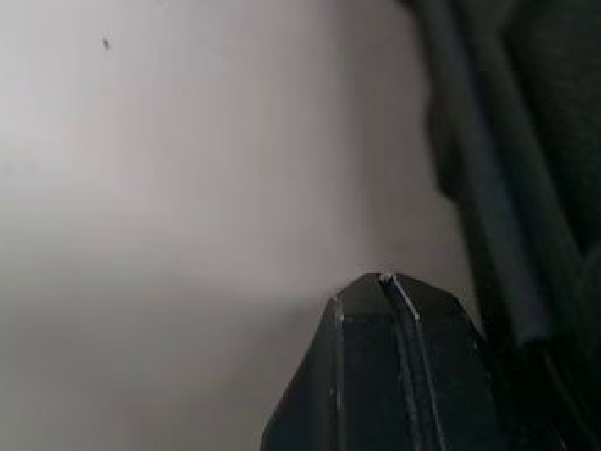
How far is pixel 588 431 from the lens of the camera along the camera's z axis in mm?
67

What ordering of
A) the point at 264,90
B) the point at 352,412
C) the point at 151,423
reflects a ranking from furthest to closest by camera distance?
the point at 264,90 > the point at 151,423 > the point at 352,412

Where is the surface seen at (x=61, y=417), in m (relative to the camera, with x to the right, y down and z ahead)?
(-0.030, 0.024, 0.085)

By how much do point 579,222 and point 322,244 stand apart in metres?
0.043

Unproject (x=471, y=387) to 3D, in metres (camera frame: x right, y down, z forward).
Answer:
(0.017, 0.016, 0.065)

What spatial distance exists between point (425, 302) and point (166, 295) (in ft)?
0.124

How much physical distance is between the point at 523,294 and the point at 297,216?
43mm

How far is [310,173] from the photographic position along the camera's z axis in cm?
11.1

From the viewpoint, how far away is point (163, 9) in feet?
0.405

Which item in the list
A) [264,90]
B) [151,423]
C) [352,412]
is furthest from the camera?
[264,90]

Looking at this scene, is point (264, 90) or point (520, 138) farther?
point (264, 90)

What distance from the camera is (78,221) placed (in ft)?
0.324

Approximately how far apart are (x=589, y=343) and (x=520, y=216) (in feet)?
0.058

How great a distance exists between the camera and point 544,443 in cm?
6.2

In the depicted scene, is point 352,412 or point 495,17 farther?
point 495,17

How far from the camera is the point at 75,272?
95 mm

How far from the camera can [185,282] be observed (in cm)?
9.7

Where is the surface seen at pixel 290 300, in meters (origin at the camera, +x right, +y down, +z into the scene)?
(-0.001, 0.011, 0.098)

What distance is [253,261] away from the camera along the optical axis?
101mm

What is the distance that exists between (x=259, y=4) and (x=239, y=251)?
0.054 metres

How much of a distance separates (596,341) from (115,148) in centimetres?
7.5

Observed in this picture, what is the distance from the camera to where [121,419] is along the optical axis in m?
0.085

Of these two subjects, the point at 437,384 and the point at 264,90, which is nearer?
the point at 437,384
